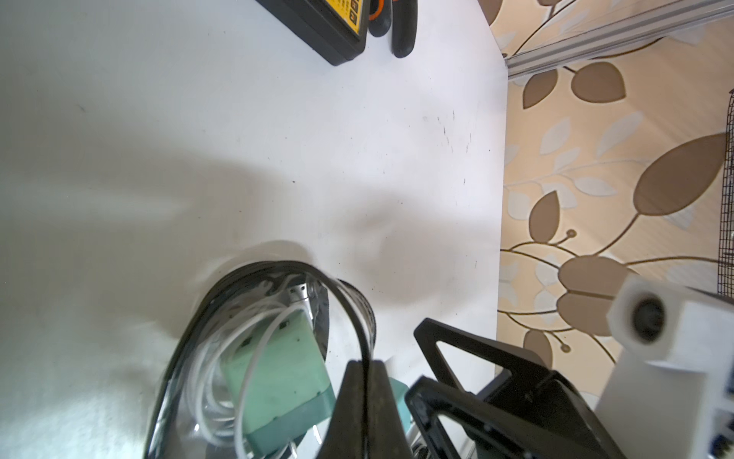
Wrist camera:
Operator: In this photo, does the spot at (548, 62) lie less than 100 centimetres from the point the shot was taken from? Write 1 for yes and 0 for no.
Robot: 1
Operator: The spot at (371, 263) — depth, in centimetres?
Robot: Around 21.2 centimetres.
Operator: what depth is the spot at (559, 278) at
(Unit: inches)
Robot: Around 21.7 inches.
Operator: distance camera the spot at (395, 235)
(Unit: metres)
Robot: Around 0.240 metres.
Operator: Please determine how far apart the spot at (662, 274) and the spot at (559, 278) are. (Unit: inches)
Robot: Around 5.9 inches.
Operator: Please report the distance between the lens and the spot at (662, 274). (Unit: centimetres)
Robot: Around 45.8 centimetres.
